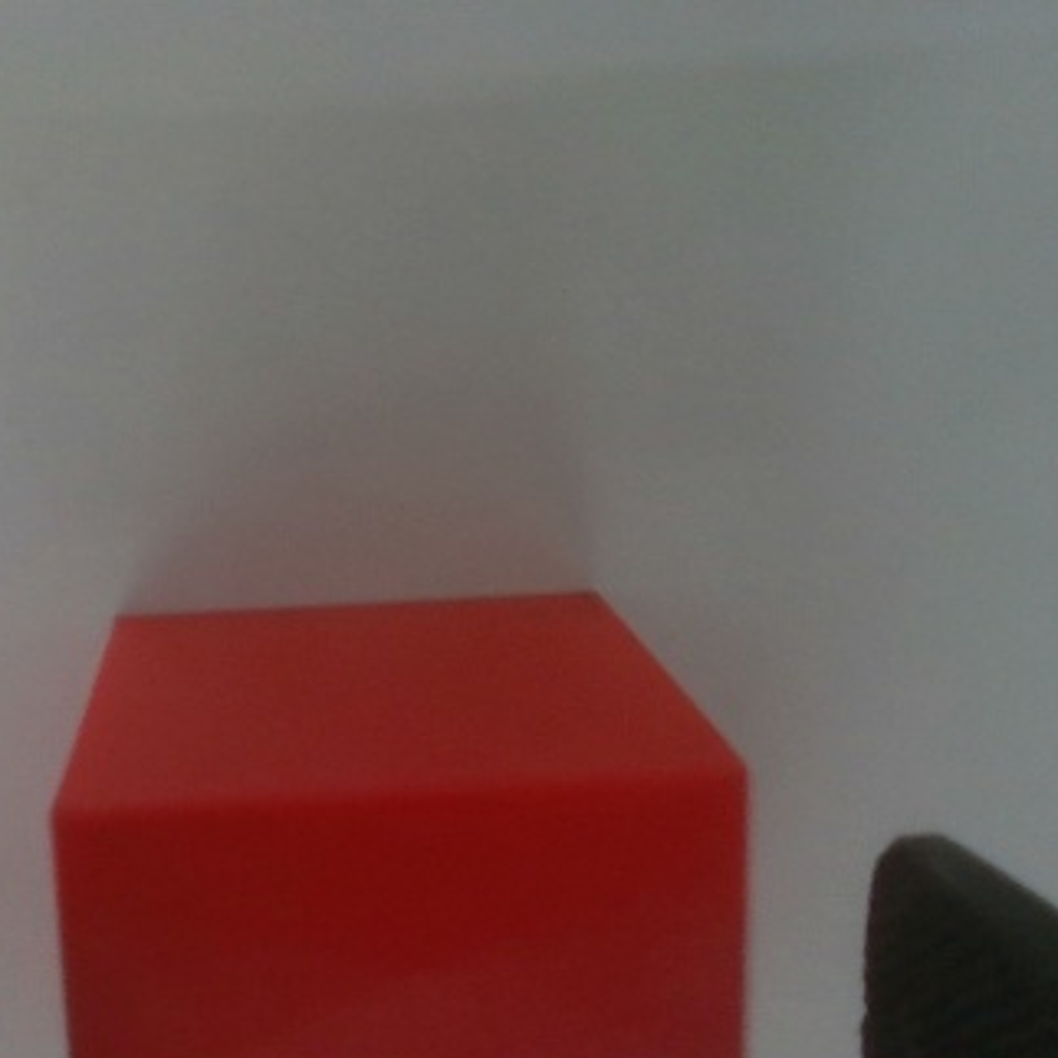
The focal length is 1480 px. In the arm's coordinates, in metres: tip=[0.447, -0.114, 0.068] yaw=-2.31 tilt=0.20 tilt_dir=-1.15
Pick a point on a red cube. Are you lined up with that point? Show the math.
Red cube: at (405, 882)
Spot straight below the gripper: (440, 956)
Offset right in the picture ~ -0.003 m
Offset up in the picture ~ 0.012 m
Picture right, in the arm's axes = (cos(yaw), sin(yaw)) = (cos(-2.31), sin(-2.31)) = (-0.674, -0.739)
Picture up, in the arm's axes = (-sin(yaw), cos(yaw)) = (0.739, -0.674)
Move = offset right * picture right + offset up * picture up = -0.003 * (-0.674, -0.739) + 0.012 * (0.739, -0.674) = (0.011, -0.006) m
Target = tip + move = (0.447, -0.114) + (0.011, -0.006) = (0.458, -0.120) m
Distance to move = sqrt(0.011**2 + (-0.006)**2) = 0.013 m
Lined up (within 0.02 m)? 0.013 < 0.02, so yes
